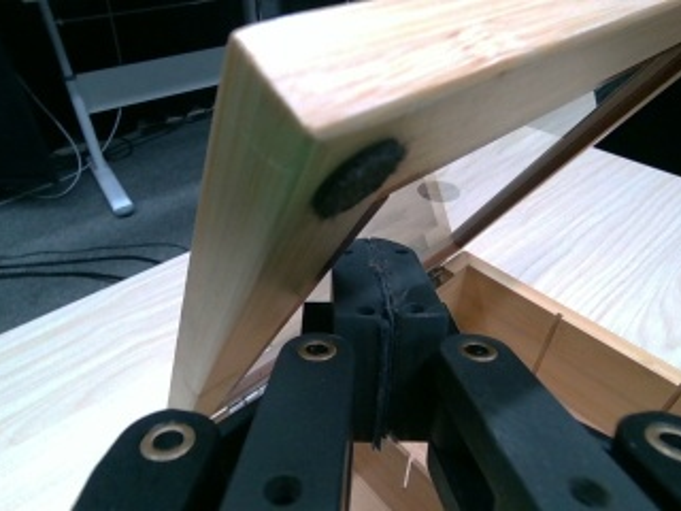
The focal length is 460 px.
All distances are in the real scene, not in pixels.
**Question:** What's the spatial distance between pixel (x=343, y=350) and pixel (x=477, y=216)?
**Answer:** 31.9 centimeters

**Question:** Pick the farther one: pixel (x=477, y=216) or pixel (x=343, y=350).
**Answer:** Pixel (x=477, y=216)

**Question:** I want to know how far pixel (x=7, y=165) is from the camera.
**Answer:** 166.5 centimeters

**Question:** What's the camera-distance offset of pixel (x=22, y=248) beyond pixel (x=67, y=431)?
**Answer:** 116.7 centimeters

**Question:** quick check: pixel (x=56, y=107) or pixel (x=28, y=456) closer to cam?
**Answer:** Pixel (x=28, y=456)

